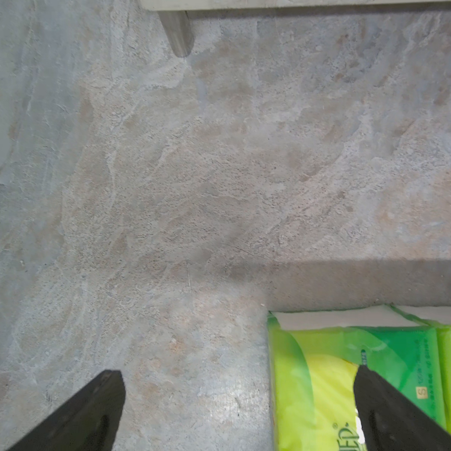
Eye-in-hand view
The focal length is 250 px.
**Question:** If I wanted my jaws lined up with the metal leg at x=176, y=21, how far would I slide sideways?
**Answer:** 0.052 meters to the left

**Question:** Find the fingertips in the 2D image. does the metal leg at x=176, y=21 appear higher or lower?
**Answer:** higher

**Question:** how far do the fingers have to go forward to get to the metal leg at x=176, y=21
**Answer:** 0.187 meters

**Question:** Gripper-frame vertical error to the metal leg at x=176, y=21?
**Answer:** 0.138 meters up

